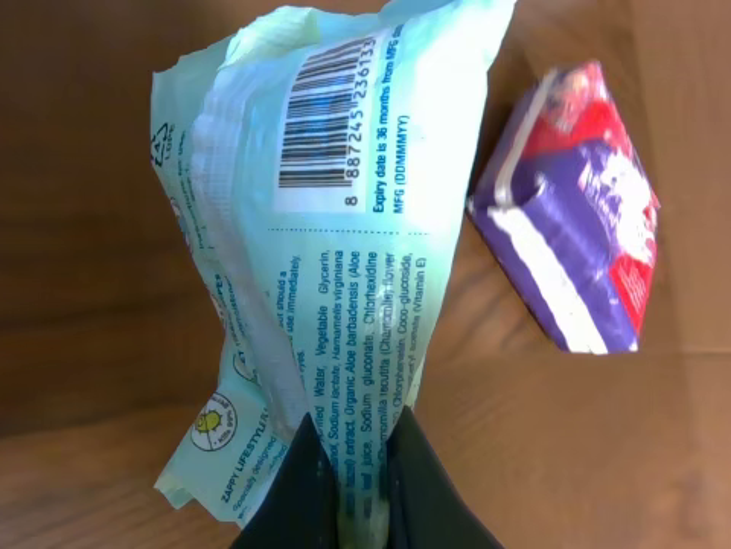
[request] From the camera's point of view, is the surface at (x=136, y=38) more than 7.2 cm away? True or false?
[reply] True.
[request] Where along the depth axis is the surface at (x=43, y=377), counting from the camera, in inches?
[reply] About 5.1 in.
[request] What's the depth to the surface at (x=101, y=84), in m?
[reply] About 0.149 m.
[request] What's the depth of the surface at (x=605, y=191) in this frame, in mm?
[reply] About 260 mm.
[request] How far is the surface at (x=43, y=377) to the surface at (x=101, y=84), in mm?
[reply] About 89 mm.
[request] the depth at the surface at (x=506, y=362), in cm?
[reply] About 29.2 cm.
